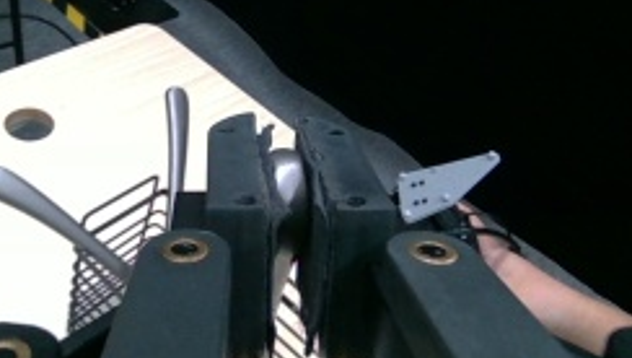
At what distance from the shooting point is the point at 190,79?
2.230 ft

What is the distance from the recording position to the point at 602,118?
1.15m

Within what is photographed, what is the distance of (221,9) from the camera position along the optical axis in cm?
170.1

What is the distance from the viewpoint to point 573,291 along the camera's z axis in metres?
0.52

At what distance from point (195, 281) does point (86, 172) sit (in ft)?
1.68

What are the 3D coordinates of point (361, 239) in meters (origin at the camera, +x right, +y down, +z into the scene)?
(0.006, 0.008, 0.081)

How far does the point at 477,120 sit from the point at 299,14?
552 mm

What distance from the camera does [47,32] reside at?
1.59 meters

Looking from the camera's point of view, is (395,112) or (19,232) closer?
(19,232)

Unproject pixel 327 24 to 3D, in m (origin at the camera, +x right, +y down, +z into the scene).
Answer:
(0.028, -0.406, 1.477)

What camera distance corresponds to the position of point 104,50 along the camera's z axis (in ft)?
2.17

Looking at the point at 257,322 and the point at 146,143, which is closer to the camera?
the point at 257,322

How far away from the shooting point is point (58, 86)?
0.59m

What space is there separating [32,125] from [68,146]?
0.154ft

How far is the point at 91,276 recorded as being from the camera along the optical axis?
455mm

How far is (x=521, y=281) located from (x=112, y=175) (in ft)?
1.26

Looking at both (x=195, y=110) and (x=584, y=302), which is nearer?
(x=584, y=302)

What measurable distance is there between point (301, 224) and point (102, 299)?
389 mm

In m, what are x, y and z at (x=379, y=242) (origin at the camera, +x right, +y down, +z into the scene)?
(0.008, 0.009, 0.081)

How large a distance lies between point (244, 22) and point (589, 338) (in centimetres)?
138.7

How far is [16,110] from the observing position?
1.804ft

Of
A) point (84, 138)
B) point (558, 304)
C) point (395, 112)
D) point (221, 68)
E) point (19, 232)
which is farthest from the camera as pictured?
point (221, 68)

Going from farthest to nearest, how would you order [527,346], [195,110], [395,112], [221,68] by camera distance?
[221,68] → [395,112] → [195,110] → [527,346]
